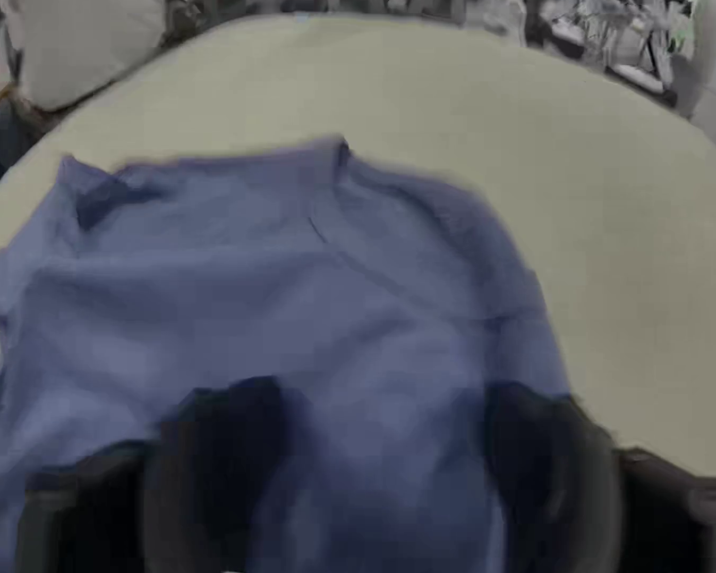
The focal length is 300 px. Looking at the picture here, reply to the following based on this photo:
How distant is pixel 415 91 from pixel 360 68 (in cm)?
8.7

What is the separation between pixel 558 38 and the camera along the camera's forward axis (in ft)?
6.12

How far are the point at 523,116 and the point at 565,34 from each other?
3375mm

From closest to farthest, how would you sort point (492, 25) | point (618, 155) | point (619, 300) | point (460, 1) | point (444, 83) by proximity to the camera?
1. point (619, 300)
2. point (618, 155)
3. point (444, 83)
4. point (460, 1)
5. point (492, 25)

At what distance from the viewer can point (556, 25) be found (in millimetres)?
1787

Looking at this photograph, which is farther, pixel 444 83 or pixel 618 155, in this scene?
pixel 444 83

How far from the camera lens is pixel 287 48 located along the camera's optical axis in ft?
1.13

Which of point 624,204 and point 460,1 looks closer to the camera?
point 624,204

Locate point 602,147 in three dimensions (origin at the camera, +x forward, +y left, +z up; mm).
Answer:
(204, -234, 128)

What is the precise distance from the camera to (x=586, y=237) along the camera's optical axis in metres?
0.15

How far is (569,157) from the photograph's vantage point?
19.1 centimetres

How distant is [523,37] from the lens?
2221mm

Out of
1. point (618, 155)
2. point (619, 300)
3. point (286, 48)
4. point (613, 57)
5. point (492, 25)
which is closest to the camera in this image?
point (619, 300)

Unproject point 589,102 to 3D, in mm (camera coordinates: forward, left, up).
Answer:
(268, -304, 237)

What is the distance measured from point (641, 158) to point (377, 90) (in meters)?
0.29

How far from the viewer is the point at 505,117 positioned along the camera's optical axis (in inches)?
8.68

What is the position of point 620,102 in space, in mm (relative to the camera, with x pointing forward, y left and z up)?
(288, -408, 277)

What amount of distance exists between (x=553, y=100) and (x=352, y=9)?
0.82 m

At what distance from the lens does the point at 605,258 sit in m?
0.14

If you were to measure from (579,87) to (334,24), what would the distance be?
453 mm

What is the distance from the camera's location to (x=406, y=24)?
0.43 metres

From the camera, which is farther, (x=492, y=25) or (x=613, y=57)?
(x=492, y=25)

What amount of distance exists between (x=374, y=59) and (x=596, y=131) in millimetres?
274
